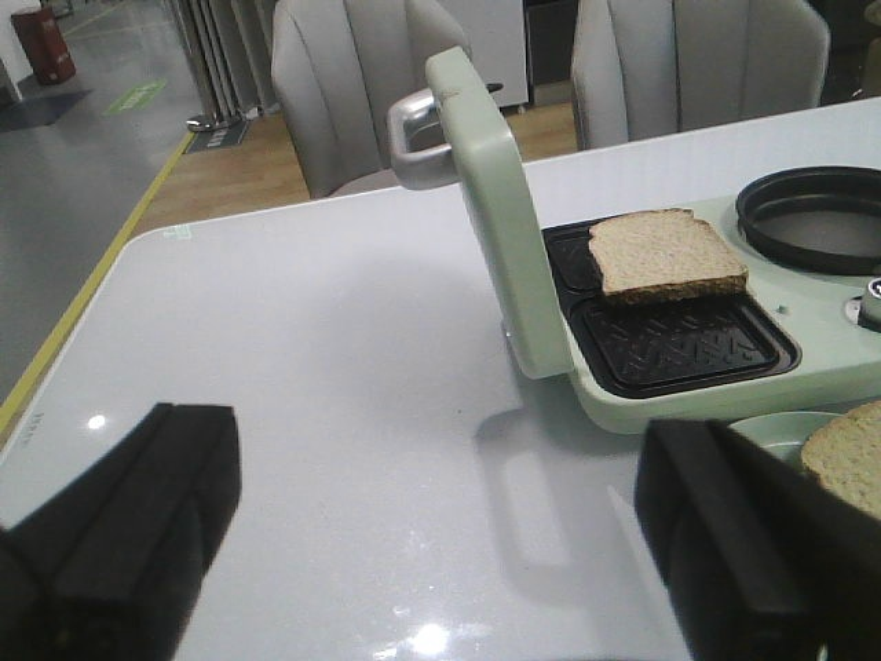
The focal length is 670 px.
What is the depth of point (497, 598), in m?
0.398
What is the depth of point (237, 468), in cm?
10.4
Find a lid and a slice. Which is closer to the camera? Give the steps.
Lid: at (475, 127), depth ≈ 37.2 cm
Slice: at (653, 255), depth ≈ 55.5 cm
Compare the depths: 37.2 < 55.5
Closer to the camera: lid
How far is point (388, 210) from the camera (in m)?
0.872
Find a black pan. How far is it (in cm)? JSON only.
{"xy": [812, 219], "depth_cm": 59.8}
